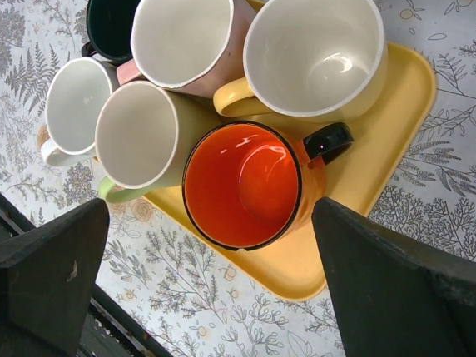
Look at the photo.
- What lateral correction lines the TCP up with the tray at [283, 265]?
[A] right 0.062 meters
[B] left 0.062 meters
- A
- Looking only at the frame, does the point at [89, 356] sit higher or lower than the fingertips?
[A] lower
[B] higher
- A
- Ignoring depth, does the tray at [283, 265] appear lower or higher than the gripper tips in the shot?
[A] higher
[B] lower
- B
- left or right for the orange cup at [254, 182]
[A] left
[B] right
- B
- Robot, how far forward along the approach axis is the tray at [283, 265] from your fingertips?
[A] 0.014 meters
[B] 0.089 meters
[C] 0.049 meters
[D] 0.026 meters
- C
